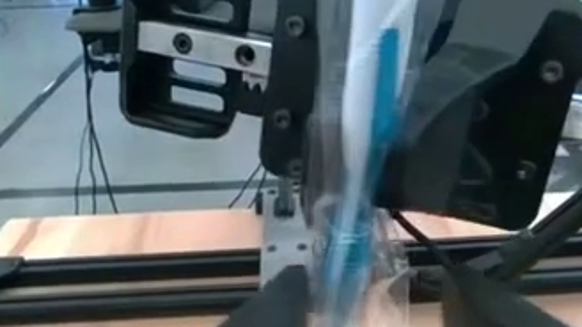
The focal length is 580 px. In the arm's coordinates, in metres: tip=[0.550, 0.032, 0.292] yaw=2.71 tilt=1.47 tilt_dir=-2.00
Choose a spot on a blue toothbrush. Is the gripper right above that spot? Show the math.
Blue toothbrush: at (355, 125)
Where the gripper would land: (371, 283)
Offset right in the image: about -0.003 m
Offset up in the image: about 0.005 m
Image right, in the arm's axes = (cos(yaw), sin(yaw)) = (cos(2.71), sin(2.71)) = (-0.908, 0.418)
Image up, in the arm's axes = (-sin(yaw), cos(yaw)) = (-0.418, -0.908)
Move = offset right * image right + offset up * image up = -0.003 * (-0.908, 0.418) + 0.005 * (-0.418, -0.908) = (0.001, -0.006) m
Goal = tip + move = (0.550, 0.032) + (0.001, -0.006) = (0.551, 0.026) m
Length of the move = sqrt(0.001^2 + (-0.006)^2) = 0.006 m
Lined up (within 0.02 m)? 0.006 < 0.02, so yes
